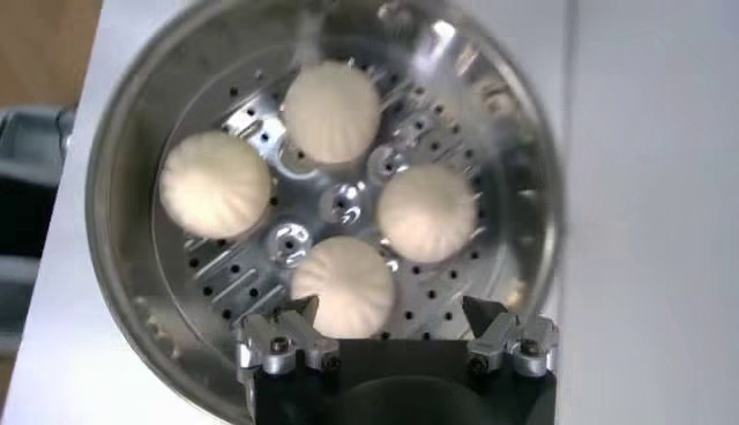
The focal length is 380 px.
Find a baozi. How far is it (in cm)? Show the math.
Location: (341, 286)
Opposite edges: (314, 248), (378, 331)
Size in the image = √((378 - 314)² + (331 - 248)²) = 105 px
True size ≈ 7.2 cm
Depth = focal length × true size / size in the image = 380 × 7.2 / 105 = 26.1 cm
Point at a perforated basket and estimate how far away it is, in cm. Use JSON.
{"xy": [127, 150], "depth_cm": 24.0}
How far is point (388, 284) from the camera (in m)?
0.261
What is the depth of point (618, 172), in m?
0.501
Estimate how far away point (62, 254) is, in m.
0.406
